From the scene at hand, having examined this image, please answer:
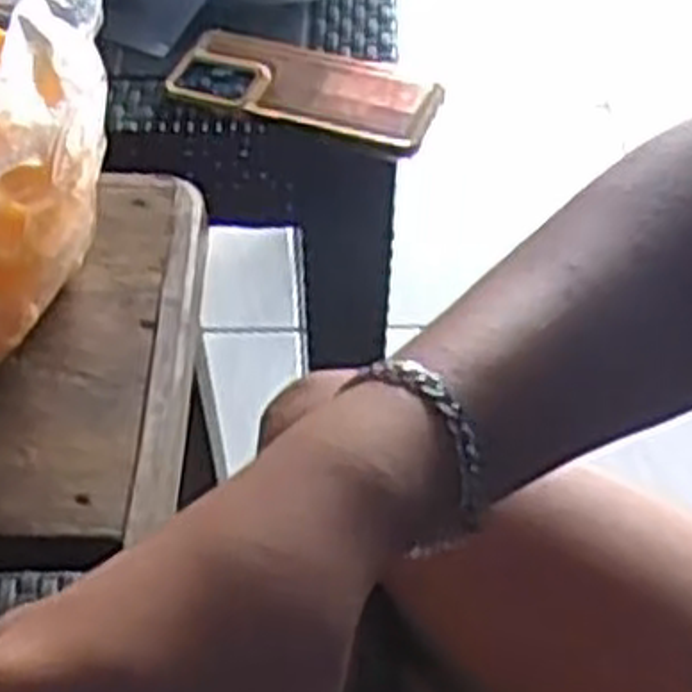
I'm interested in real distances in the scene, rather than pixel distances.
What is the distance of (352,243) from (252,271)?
0.404 m

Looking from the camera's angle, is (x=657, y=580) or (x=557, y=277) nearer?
(x=557, y=277)

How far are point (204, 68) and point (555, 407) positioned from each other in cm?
52.2

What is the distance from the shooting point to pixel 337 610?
279 millimetres

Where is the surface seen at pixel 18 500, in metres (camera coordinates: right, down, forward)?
(-0.149, 0.070, 0.582)

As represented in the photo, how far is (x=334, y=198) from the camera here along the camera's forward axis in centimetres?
82.1

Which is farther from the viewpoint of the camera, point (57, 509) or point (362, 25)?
point (362, 25)

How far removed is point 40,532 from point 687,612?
0.273 m

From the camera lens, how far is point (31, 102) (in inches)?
18.95

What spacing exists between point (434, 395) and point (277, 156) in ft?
1.704

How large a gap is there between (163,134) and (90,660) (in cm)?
57.8

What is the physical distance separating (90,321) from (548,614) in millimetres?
283

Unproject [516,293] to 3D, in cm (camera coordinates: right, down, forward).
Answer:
(4.5, -1.4, 34.4)

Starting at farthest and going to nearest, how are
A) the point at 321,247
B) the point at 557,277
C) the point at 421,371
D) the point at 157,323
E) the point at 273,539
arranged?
the point at 321,247 → the point at 157,323 → the point at 557,277 → the point at 421,371 → the point at 273,539

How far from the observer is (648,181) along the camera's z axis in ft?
1.237

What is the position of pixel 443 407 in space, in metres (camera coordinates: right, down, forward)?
(0.023, 0.014, 0.307)

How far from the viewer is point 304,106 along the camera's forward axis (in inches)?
31.43

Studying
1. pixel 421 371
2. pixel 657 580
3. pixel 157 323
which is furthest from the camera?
pixel 157 323

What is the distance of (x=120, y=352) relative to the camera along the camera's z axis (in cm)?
64.8

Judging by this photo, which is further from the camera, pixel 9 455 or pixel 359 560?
pixel 9 455

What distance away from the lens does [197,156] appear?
2.653 feet

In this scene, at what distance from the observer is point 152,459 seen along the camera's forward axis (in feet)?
1.991

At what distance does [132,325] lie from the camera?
0.664 metres
